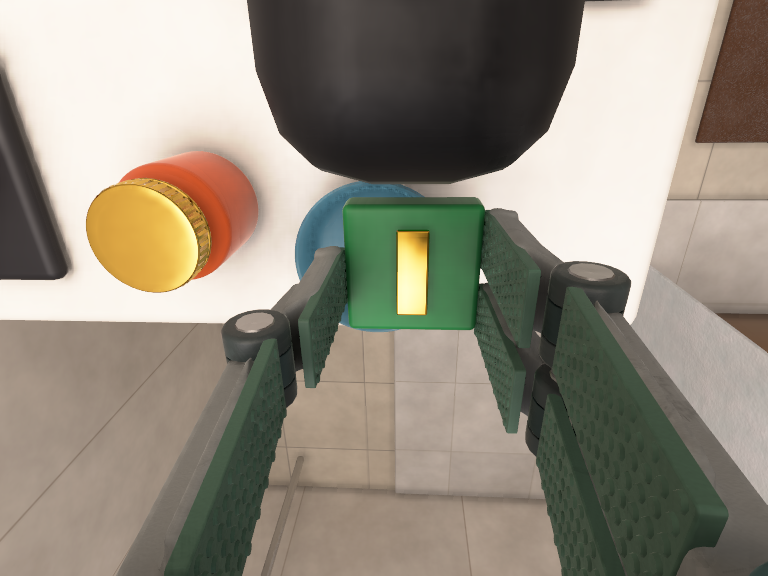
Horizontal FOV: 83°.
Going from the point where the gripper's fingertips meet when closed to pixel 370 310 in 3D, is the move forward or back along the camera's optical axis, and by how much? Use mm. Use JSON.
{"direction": "forward", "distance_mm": 24}

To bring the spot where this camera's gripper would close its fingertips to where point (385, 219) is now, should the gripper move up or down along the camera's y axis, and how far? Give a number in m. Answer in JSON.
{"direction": "up", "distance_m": 0.032}

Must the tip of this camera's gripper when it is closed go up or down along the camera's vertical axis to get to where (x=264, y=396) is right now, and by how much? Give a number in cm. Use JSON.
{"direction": "down", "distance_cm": 2.4}

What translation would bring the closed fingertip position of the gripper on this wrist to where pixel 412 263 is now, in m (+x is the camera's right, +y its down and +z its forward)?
(0.001, -0.014, 0.010)

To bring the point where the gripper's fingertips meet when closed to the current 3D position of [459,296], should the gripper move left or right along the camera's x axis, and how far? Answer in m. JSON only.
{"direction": "right", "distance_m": 0.022}

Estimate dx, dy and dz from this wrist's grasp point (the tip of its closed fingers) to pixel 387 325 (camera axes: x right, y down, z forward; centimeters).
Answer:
(-1.0, 1.4, 2.6)

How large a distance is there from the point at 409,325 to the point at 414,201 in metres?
0.06

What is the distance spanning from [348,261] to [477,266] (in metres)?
0.06

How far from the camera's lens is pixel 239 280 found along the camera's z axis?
13.73 inches

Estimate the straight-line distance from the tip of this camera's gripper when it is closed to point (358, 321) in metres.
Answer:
0.04

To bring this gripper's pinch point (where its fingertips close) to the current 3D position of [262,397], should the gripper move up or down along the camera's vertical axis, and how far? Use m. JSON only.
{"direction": "down", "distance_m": 0.023}

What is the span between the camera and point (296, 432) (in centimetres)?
155.8

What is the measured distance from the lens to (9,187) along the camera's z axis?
1.012 feet

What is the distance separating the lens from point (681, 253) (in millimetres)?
1179

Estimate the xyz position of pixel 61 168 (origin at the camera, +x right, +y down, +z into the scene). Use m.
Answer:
(-0.238, -0.088, 0.319)

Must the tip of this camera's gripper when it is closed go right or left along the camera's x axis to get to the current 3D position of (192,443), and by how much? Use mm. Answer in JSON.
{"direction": "left", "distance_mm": 53}

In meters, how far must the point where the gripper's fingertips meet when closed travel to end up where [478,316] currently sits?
0.04

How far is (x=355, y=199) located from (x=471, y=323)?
0.08 m

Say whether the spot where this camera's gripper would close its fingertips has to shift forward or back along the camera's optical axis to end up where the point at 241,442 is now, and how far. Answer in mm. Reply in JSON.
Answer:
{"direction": "back", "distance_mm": 87}

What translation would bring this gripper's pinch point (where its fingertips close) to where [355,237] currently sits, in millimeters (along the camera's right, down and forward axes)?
(-24, -25, 9)
